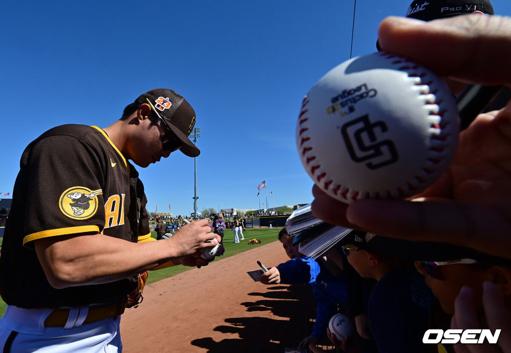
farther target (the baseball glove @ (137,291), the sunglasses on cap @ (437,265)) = The baseball glove.
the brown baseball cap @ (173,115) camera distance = 1079 mm.
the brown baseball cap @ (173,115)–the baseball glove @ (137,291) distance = 568 mm.
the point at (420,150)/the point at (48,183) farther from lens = The point at (48,183).
